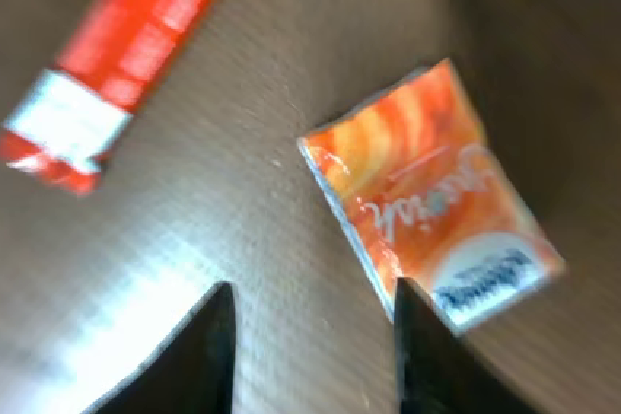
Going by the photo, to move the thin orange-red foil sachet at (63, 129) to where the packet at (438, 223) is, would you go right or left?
Right
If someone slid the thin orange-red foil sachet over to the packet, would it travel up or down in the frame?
Down
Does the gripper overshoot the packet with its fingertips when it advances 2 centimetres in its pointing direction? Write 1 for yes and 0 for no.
0
